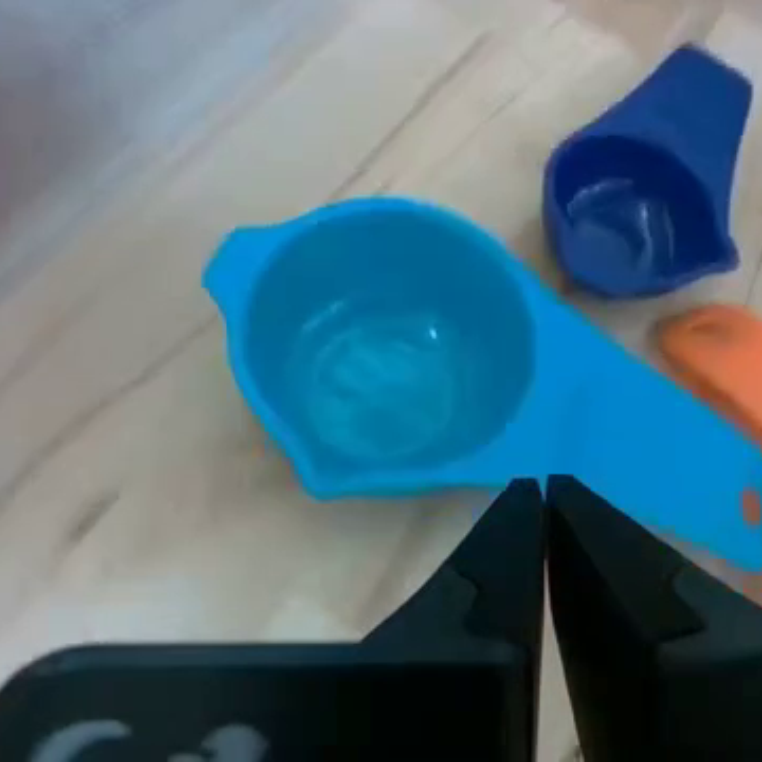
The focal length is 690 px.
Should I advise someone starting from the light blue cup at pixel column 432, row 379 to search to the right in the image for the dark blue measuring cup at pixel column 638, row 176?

yes

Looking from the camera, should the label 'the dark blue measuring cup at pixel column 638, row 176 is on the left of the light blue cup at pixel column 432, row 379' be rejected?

yes

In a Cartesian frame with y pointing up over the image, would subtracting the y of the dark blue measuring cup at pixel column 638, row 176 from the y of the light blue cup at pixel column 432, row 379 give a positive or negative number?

negative

